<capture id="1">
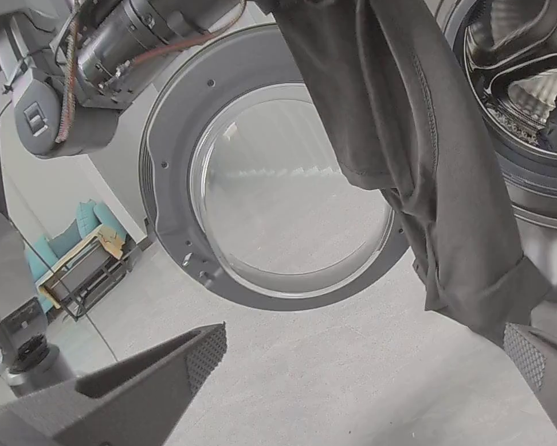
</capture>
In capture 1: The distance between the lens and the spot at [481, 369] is 18.4 inches.
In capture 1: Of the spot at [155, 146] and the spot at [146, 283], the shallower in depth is the spot at [155, 146].
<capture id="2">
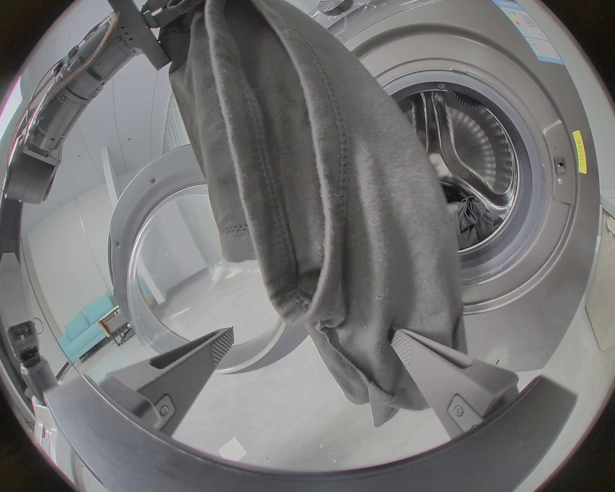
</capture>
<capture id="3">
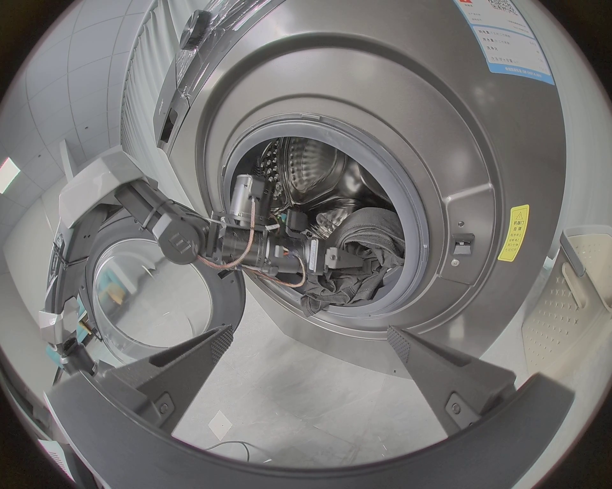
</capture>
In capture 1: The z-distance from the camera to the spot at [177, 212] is 17.6 inches.
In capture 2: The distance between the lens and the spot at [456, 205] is 10.8 inches.
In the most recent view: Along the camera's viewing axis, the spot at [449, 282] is 5.5 inches out.
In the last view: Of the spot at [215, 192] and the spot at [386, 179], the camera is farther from the spot at [215, 192].
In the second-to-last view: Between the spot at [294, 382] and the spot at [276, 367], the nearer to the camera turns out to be the spot at [294, 382].
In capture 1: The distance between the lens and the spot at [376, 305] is 30.7 inches.
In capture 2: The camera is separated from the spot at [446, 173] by 13.9 inches.
